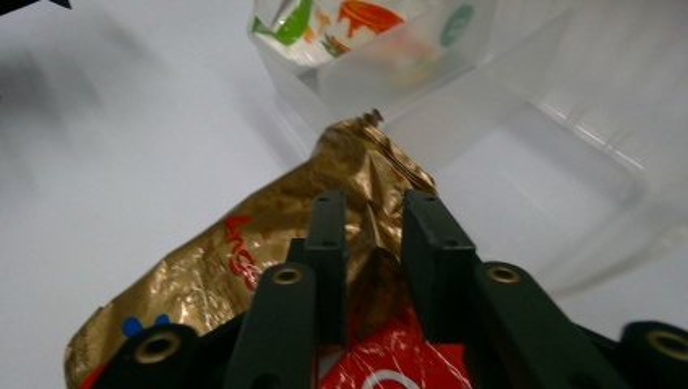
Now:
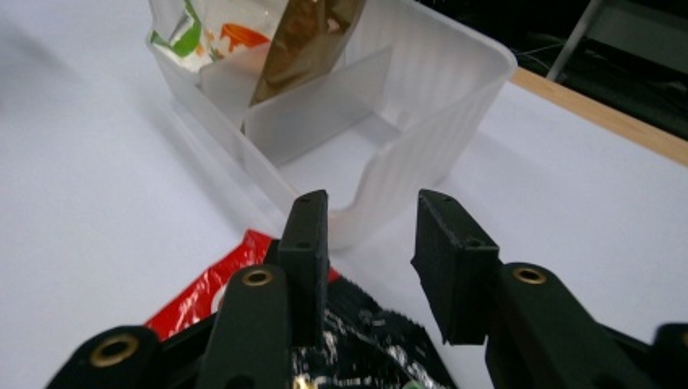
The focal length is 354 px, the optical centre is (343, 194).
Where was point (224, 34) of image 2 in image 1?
[343, 16]
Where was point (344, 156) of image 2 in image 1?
[493, 168]
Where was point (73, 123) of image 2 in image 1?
[175, 130]
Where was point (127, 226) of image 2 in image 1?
hidden
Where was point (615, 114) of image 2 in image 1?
out of view
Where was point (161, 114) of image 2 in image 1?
[264, 114]
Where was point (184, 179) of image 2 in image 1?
hidden
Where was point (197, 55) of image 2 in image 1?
[305, 43]
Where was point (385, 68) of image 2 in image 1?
[558, 45]
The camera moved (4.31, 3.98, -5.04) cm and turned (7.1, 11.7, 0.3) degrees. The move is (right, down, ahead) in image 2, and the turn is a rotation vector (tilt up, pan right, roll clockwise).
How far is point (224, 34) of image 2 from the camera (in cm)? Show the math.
Match in image 1: (343, 16)
Lens distortion: small
Without the rotation = (343, 16) rotated by (-7.1, -11.7, -0.3) degrees = (271, 65)
Disparity in x = 271 - 224 = 47 px
Pixels from centre = 271 - 343 = -72 px
Depth = (focal length * move right - pixels from centre * move ahead) / disparity = (354 * 4.31 - (-72) * (-5.04)) / 47 = (1525.74 - 362.88) / 47 = 1162.86 / 47 = 24.7 cm
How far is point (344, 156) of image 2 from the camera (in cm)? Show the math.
Match in image 1: (493, 168)
Lens distortion: small
Without the rotation = (493, 168) rotated by (-7.1, -11.7, -0.3) degrees = (413, 212)
Disparity in x = 413 - 344 = 69 px
Pixels from centre = 413 - 343 = 70 px
Depth = (focal length * move right - pixels from centre * move ahead) / disparity = (354 * 4.31 - 70 * (-5.04)) / 69 = (1525.74 - (-352.8)) / 69 = 1878.54 / 69 = 27.2 cm
